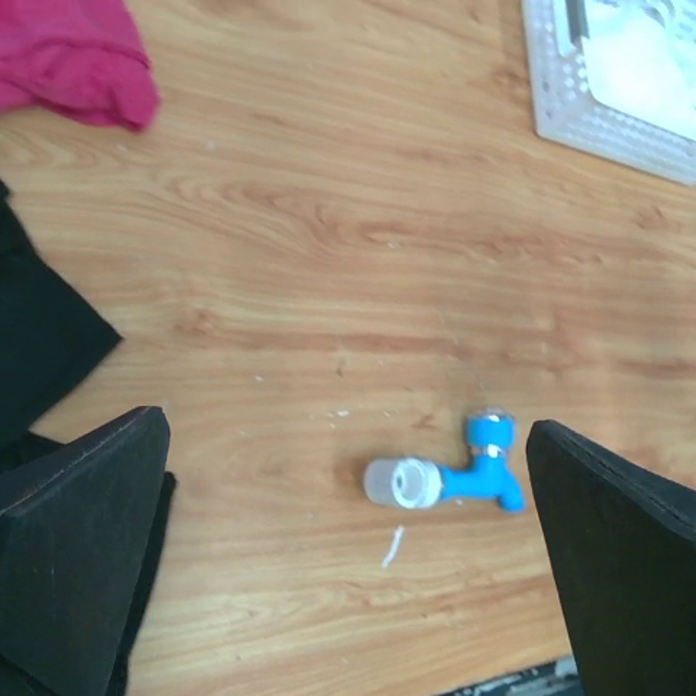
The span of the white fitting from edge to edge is 1.4 inches.
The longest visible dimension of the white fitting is 2.1 inches.
